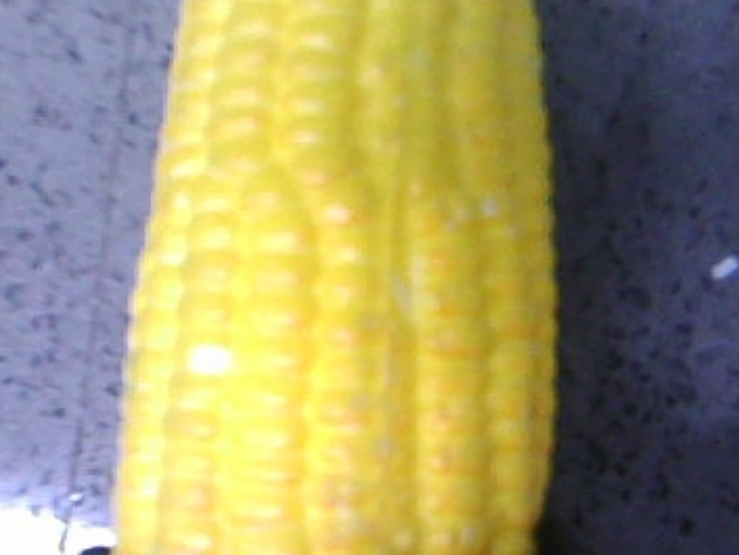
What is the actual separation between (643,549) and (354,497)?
0.067m

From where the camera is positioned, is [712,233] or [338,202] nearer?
[338,202]

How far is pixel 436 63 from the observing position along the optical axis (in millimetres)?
103

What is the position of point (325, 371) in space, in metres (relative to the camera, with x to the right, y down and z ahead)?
(-0.004, 0.009, 0.093)

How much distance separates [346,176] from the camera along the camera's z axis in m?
0.099

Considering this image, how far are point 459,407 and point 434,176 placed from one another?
22 mm

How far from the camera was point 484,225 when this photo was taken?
0.102m

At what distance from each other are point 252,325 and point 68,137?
0.075 m

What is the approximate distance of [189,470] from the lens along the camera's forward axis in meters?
0.095

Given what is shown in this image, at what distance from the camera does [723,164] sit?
5.79 inches

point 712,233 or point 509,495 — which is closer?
point 509,495

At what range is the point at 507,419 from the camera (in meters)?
0.100

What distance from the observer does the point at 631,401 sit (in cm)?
14.5

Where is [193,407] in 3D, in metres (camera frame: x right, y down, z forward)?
(-0.017, 0.012, 0.096)

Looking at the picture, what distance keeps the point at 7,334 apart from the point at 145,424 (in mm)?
64

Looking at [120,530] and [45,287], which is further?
[45,287]

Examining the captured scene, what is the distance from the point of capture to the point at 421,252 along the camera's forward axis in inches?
3.87

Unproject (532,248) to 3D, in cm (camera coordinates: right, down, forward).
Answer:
(1.7, -0.3, 10.7)

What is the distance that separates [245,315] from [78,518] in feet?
0.233

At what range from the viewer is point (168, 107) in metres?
0.114

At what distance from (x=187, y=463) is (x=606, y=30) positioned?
0.091 metres
